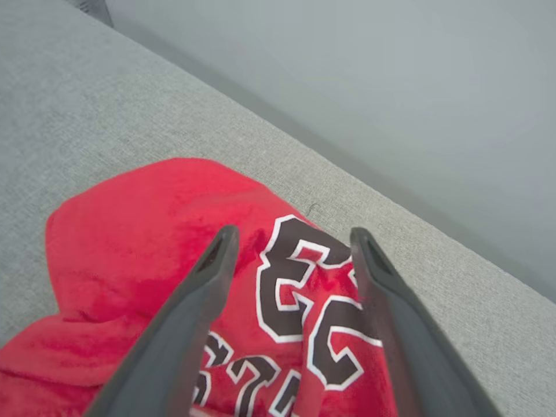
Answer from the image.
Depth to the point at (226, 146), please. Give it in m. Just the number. 0.229
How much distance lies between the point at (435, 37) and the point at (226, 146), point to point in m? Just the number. 0.232
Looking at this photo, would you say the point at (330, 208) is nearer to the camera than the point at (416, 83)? Yes.
